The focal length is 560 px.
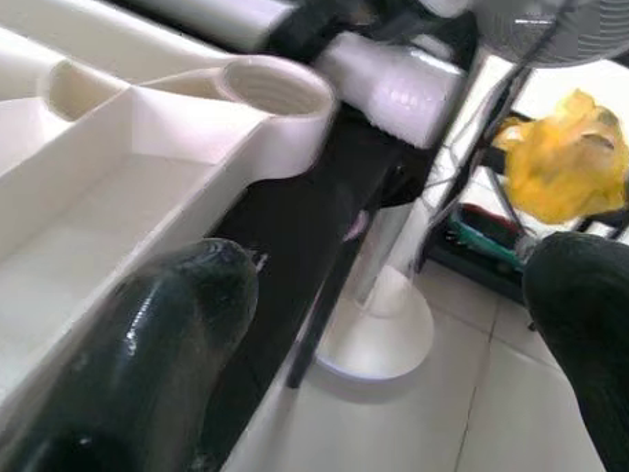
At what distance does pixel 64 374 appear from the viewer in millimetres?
64

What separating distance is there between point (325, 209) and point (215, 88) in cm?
7.7

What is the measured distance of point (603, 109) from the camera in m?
1.023

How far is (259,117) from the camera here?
23.2cm

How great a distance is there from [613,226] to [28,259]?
1.127m

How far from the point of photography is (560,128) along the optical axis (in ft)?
3.388

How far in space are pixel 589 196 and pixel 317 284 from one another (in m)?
0.946

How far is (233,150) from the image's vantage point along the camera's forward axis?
0.726ft

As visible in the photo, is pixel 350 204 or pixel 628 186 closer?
pixel 350 204

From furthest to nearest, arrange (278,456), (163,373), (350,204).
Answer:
(278,456) > (350,204) > (163,373)

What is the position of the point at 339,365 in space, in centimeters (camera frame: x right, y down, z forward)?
(4.9, 24.3, 105.4)

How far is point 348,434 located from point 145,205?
0.841m

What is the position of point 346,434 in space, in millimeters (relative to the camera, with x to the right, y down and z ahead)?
(56, 342, 967)

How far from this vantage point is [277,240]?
0.246m

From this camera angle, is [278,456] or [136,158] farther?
[278,456]

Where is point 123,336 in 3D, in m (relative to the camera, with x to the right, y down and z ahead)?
(-0.022, 0.012, 0.067)

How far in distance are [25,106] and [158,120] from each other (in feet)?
0.163

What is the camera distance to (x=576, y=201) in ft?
3.412

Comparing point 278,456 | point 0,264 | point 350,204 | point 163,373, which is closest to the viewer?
point 163,373

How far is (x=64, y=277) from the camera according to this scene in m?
0.182

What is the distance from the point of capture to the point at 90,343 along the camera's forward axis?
0.223ft

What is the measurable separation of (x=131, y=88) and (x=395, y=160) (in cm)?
15.5
